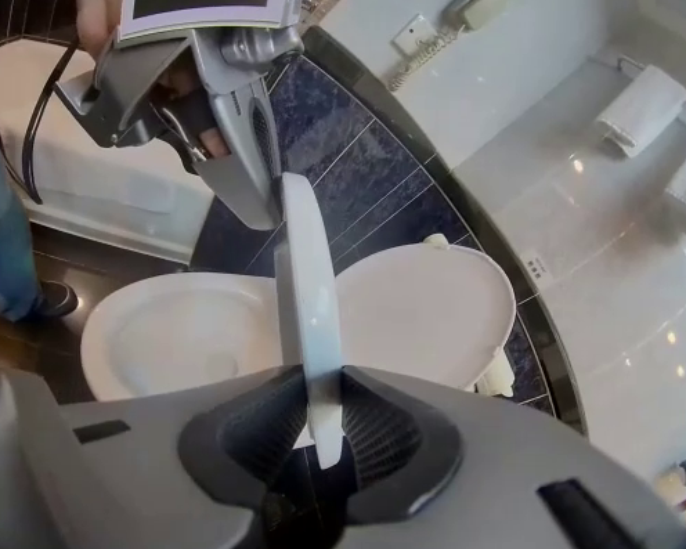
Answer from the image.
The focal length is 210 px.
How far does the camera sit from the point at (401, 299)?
0.445 meters
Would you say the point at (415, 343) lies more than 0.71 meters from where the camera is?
no
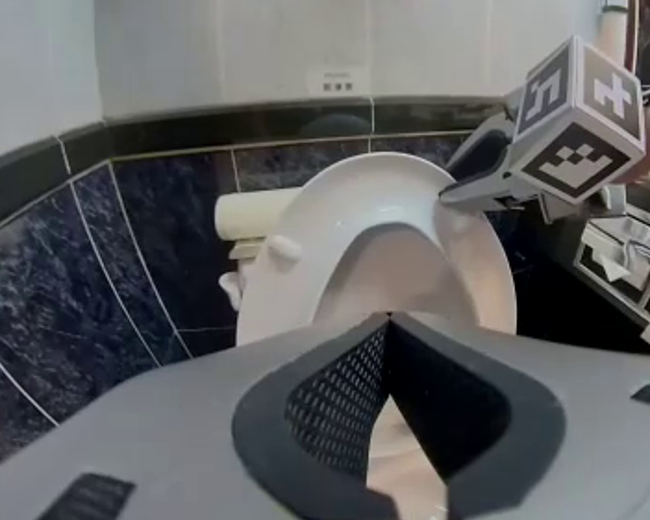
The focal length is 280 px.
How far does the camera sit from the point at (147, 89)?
0.371 meters
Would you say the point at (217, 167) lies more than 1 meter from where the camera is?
no
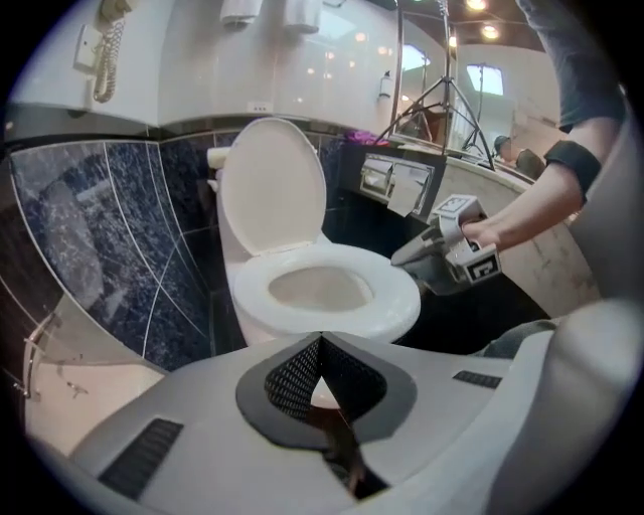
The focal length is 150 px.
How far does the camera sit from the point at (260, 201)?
0.459 meters
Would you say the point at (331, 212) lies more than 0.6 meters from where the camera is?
yes
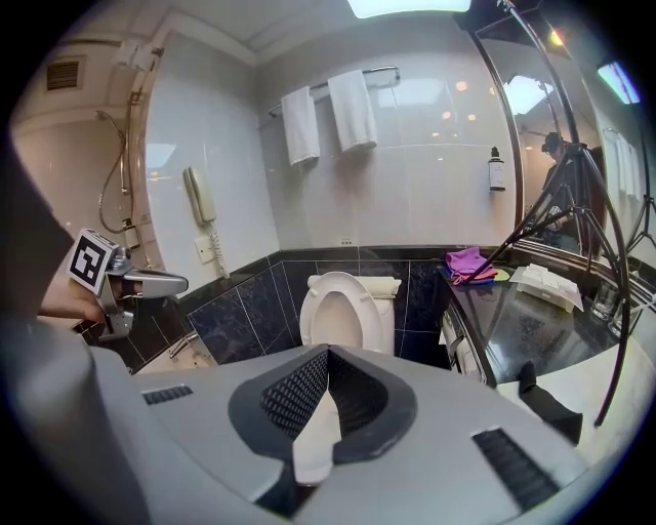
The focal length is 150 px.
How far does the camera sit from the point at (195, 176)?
0.377 meters
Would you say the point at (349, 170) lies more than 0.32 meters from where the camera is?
yes
